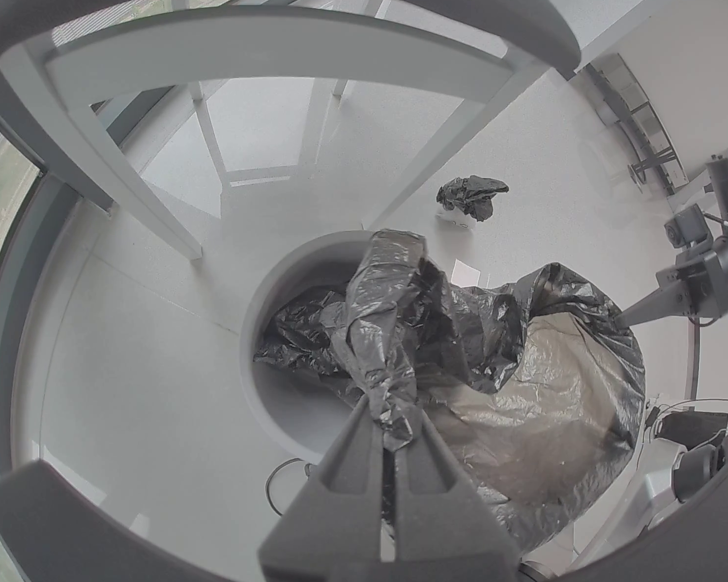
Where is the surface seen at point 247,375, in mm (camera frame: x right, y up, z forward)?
(-102, -75, 212)

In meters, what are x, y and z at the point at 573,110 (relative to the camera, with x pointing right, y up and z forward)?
(1.202, 1.008, 0.944)

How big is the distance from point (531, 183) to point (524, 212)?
139mm

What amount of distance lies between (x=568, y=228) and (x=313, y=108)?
2.927ft

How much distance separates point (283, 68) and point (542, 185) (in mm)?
906

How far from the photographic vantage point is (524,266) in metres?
0.62

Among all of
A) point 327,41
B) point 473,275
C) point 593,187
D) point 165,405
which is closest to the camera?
point 327,41

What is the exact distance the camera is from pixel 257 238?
446 millimetres

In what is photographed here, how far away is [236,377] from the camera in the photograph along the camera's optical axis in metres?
0.41

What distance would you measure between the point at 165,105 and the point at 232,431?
674 mm

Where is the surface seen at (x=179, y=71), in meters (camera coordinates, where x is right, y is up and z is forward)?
(-0.107, 0.118, 0.093)

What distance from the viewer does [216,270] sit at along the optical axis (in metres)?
0.42

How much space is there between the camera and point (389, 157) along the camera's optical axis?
0.56m

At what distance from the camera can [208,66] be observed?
0.10m

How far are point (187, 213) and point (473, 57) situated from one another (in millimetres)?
495

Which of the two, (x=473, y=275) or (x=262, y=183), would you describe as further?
(x=473, y=275)

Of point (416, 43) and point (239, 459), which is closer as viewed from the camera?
point (416, 43)

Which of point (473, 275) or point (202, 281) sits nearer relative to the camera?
point (202, 281)

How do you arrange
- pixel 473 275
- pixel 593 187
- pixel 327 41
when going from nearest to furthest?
1. pixel 327 41
2. pixel 473 275
3. pixel 593 187

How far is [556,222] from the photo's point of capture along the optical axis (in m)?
0.69

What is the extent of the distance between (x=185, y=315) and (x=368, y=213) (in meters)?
0.41

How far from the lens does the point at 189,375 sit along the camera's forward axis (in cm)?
38.5

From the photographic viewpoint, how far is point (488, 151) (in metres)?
0.64
